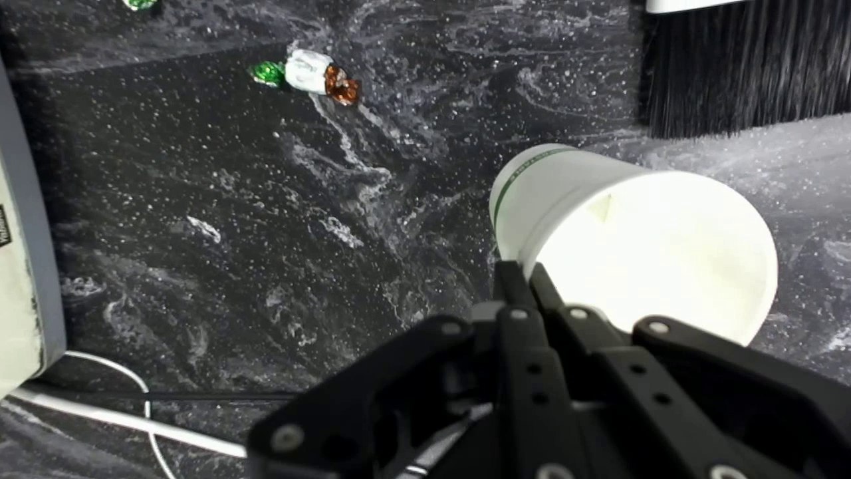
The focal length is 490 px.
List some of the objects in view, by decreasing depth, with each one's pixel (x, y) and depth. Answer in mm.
- white cable: [177, 434], 377 mm
- white plastic device: [32, 330], 314 mm
- wrapped candy: [315, 72], 258 mm
- black bristle brush: [712, 67], 241 mm

